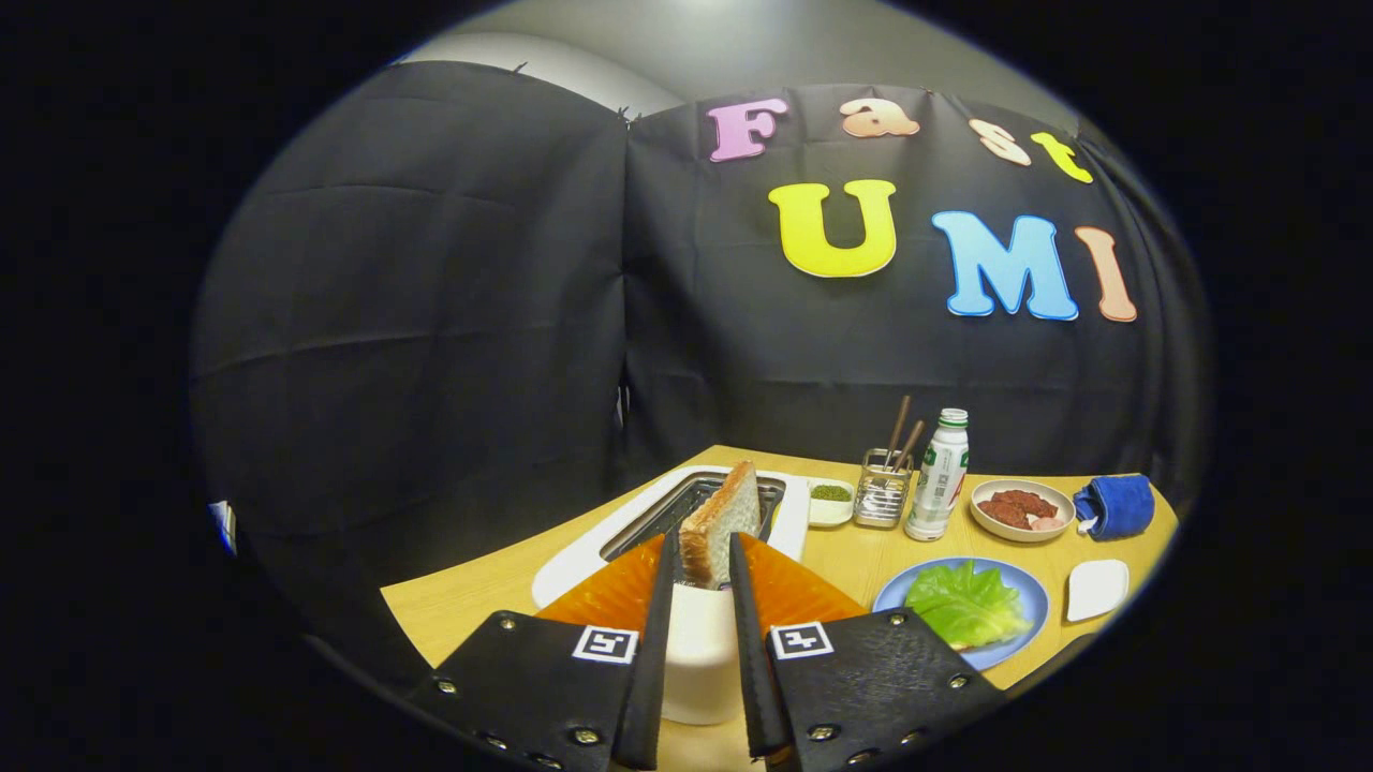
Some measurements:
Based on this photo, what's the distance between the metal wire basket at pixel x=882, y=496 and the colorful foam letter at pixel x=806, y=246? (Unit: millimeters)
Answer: It's about 657 mm.
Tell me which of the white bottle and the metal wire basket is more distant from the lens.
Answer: The farther one is the metal wire basket.
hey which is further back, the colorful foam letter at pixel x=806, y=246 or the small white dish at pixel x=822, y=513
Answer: The colorful foam letter is more distant.
